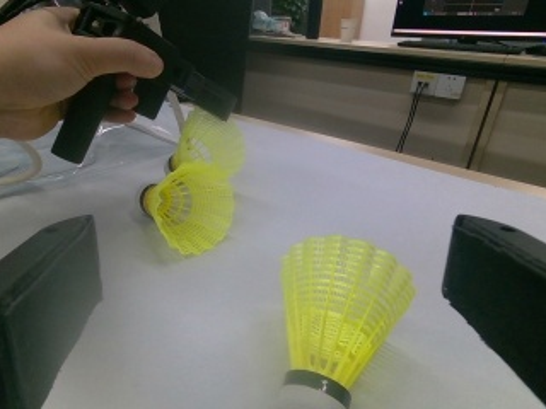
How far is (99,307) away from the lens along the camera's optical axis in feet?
0.658

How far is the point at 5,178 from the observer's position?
1.007ft

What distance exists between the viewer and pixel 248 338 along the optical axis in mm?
195

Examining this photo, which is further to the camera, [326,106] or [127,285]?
[326,106]

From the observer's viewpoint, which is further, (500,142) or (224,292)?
(500,142)

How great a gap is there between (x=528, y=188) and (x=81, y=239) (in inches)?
20.84

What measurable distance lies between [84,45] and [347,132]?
1536mm

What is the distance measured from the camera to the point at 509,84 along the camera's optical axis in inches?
51.85

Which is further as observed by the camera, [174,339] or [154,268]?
[154,268]

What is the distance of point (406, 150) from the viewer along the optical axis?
156.2cm

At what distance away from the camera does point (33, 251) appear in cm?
6.6

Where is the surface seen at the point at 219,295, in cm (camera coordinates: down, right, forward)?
(5.5, -3.3, 22.2)

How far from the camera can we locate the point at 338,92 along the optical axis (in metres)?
1.632

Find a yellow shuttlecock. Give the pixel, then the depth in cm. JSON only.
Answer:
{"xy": [209, 138], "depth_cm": 31.9}

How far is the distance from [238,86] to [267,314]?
124.8cm

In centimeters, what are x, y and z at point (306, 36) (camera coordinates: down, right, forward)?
(-79.3, 15.2, 176.3)

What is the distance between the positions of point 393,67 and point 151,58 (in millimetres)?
1418

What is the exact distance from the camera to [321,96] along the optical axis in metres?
1.678
